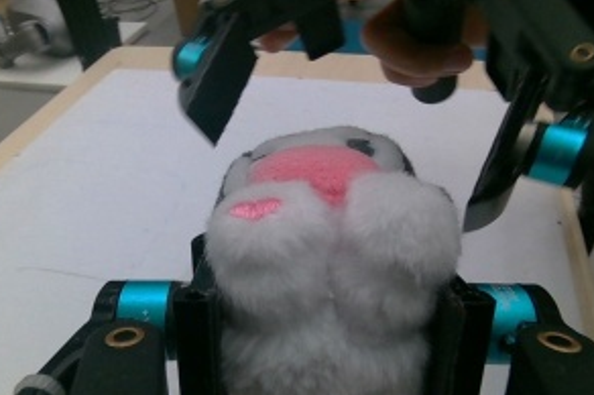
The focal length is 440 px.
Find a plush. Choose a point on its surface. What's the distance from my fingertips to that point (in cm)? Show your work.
Where the fingertips would meet: at (308, 271), depth: about 11.4 cm
Plush: at (332, 237), depth: about 7.6 cm
Ahead = object depth - fingertip depth = 7.6 - 11.4 = -3.8 cm
Right of the fingertips: about 0.1 cm
Down from the fingertips: about -0.8 cm
Distance = sqrt(ahead^2 + right^2 + down^2) = sqrt((-3.8)^2 + 0.1^2 + (-0.8)^2) = 3.9 cm
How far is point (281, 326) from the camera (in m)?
0.074
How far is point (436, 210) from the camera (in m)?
0.076
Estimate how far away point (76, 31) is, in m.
1.280
